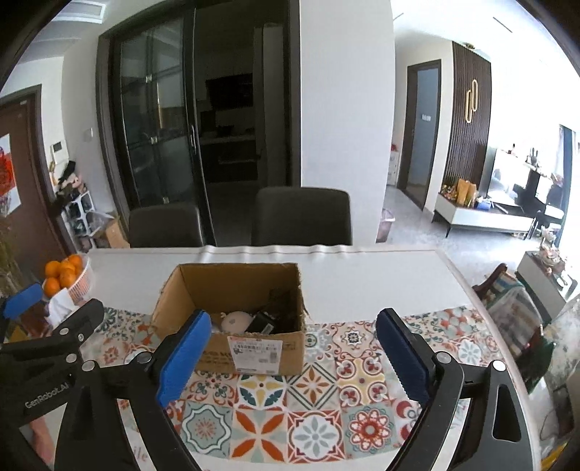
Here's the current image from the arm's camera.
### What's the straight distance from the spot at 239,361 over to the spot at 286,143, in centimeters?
Straight line: 146.1 centimeters.

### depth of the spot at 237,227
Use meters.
Roughly 2.226 meters from the viewpoint.

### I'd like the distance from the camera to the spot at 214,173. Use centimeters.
I'd estimate 320.9 centimeters.

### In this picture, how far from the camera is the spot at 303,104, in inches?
Depth: 44.5 inches.

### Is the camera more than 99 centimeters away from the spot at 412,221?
Yes.

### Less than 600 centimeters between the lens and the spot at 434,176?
Yes.

